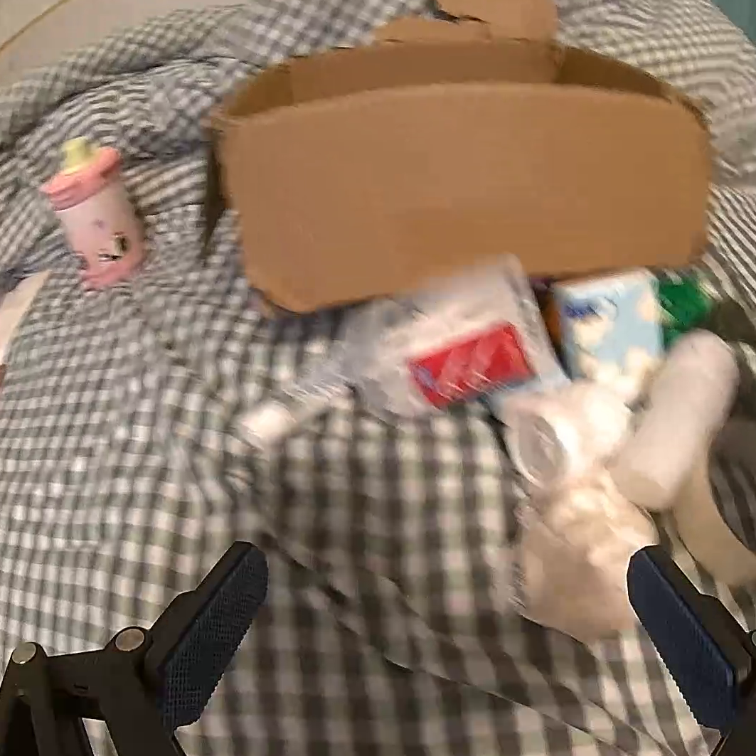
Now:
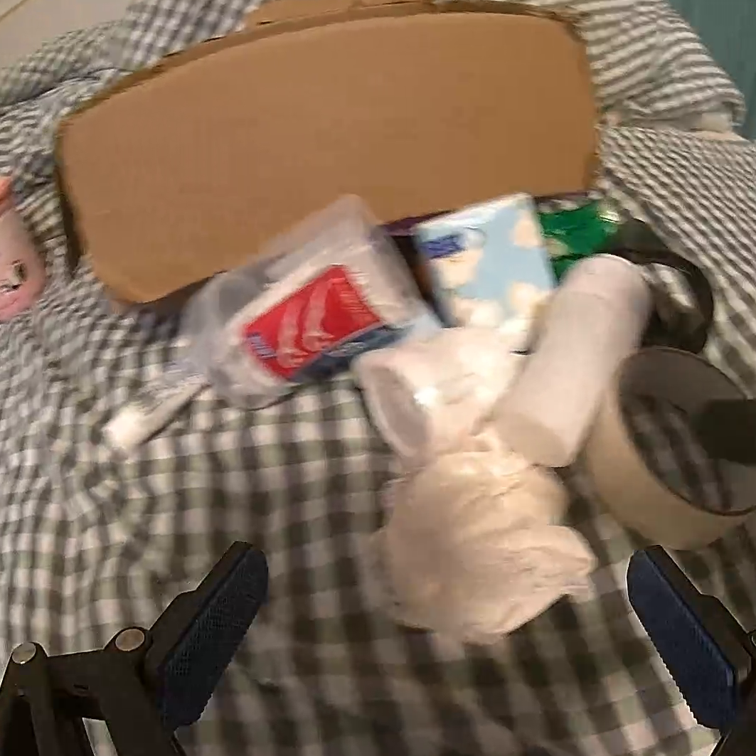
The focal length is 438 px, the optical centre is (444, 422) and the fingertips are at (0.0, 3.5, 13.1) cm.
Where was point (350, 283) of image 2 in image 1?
[516, 339]
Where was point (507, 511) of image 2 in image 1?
[617, 543]
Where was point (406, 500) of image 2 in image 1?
[542, 525]
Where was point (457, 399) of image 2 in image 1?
[584, 445]
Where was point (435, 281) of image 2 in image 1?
[566, 336]
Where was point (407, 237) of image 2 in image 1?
[546, 293]
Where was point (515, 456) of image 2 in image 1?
[622, 496]
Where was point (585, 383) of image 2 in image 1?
[683, 445]
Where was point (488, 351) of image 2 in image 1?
[610, 408]
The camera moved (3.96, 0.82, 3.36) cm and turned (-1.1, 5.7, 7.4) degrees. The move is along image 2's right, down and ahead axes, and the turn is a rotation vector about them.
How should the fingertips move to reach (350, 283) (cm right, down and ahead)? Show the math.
Same point in image 1: (516, 339)
Lens distortion: small
Without the rotation = (516, 339) rotated by (1.1, -5.7, -7.4) degrees = (460, 325)
Shift in x = 460 - 350 = 110 px
Pixels from centre = 460 - 444 = 16 px
Depth = (focal length * move right - pixels from centre * move ahead) / shift = (438 * 3.96 - 16 * 3.36) / 110 = (1734.48 - 53.76) / 110 = 1680.72 / 110 = 15.3 cm
Right of the camera ≈ -3.4 cm
Down from the camera ≈ -5.1 cm
Offset = (right, down, depth) - fingertips = (-3.4, -5.1, 15.3) - (0.0, 3.5, 13.1) = (-3.4, -8.6, 2.2) cm
If I closed now, would that point be between the fingertips? no
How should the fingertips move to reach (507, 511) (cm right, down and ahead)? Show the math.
Same point in image 1: (617, 543)
Lens distortion: too large to triangulate
Estimated depth ≈ 12.6 cm
Right of the camera = (x - centre x) * depth / focal length = (507 - 444) * 12.6 / 438 = 1.8 cm
Down from the camera = (y - centre y) * depth / focal length = (511 - 422) * 12.6 / 438 = 2.6 cm
Offset = (right, down, depth) - fingertips = (1.8, 2.6, 12.6) - (0.0, 3.5, 13.1) = (1.8, -0.9, -0.5) cm
If I closed now, would that point be between the fingertips? yes
